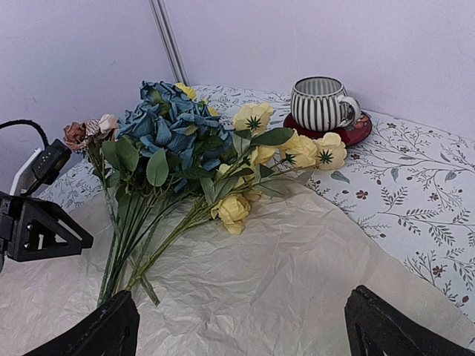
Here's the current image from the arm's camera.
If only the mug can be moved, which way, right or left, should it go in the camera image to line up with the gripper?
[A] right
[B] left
B
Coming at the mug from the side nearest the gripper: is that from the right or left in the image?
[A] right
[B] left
B
